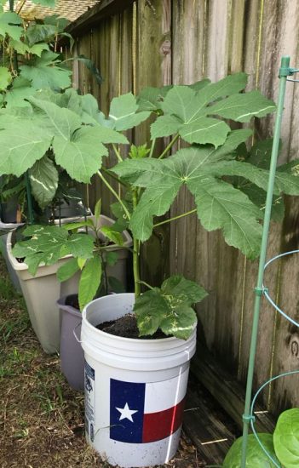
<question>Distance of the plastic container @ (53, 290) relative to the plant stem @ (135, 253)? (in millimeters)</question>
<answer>Around 607 millimeters, point to point.</answer>
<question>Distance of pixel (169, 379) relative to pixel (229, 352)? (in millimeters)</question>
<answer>Around 338 millimeters, point to point.</answer>
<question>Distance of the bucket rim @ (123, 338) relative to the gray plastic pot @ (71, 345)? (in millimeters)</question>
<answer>Around 461 millimeters, point to point.</answer>
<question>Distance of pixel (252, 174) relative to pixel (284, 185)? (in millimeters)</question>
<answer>Around 83 millimeters, point to point.</answer>
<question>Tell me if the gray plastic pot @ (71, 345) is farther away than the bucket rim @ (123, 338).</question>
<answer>yep</answer>
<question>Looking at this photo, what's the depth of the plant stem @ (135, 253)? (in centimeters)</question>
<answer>Roughly 193.6 centimeters from the viewpoint.</answer>
